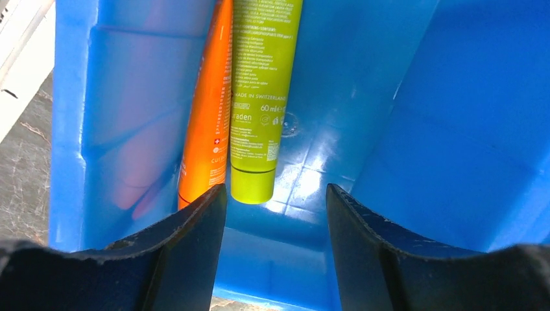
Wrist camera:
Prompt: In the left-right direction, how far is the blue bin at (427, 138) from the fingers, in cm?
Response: I'd say 7.8cm to the right.

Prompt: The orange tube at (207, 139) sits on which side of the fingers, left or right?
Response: That's left.

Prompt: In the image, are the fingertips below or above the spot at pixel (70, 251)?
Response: The fingertips appear above the spot at pixel (70, 251) in the image.

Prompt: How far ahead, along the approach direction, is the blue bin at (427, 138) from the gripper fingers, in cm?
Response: Estimated 1.7cm.

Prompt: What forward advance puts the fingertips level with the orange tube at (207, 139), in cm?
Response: Estimated 2.9cm.

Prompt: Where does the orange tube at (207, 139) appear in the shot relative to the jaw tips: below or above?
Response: The orange tube at (207, 139) appears above the jaw tips in the shot.

